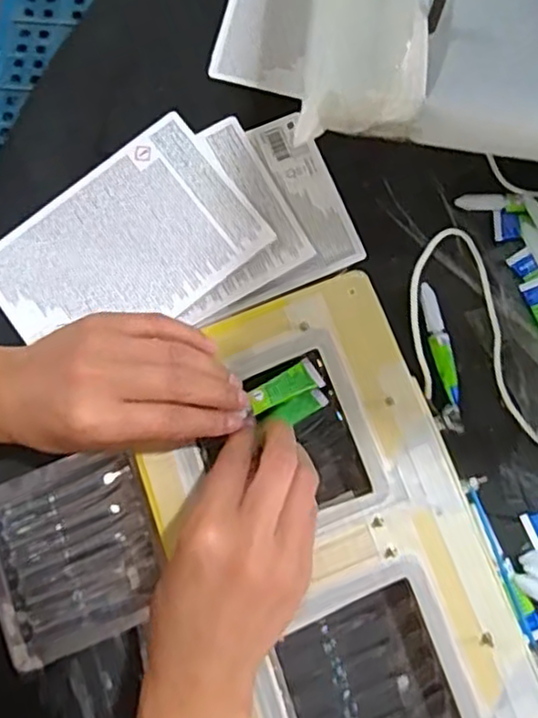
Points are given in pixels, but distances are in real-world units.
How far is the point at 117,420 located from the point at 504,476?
0.819ft

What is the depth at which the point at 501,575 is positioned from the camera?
43.4 cm

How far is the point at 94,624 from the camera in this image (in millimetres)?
442

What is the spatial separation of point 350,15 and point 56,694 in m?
0.428

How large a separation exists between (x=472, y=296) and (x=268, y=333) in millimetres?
144

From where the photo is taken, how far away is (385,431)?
41.3 centimetres

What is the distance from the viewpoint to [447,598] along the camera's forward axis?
41.2cm

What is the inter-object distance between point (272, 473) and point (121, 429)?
78 millimetres

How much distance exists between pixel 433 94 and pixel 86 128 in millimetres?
261

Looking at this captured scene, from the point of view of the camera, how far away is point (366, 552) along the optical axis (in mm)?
413

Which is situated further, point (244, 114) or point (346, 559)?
point (244, 114)

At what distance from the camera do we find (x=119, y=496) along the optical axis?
448 millimetres

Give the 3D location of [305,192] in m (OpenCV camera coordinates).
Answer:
(0.026, -0.118, 0.459)

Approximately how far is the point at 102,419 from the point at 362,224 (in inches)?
8.58

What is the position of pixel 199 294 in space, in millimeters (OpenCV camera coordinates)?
(-45, -46, 444)

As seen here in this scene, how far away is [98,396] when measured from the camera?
353 mm

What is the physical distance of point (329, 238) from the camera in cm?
45.8

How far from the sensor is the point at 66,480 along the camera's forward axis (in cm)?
45.2

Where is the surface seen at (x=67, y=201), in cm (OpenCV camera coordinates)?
(-13.6, -10.9, 45.2)
